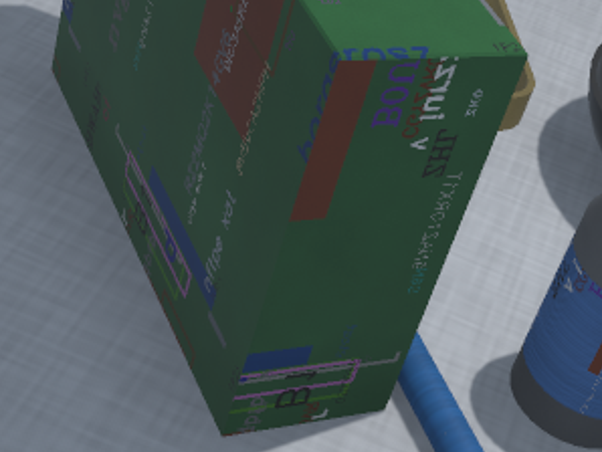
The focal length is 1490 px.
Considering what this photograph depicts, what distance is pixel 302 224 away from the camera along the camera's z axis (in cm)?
42.0

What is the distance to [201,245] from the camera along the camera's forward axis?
0.476 m

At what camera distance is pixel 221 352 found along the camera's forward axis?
0.469 meters

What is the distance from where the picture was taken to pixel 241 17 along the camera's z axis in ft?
1.425

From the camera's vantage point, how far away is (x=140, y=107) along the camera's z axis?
1.688 ft

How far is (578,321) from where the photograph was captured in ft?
1.588

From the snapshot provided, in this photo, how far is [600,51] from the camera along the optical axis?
62.9 centimetres
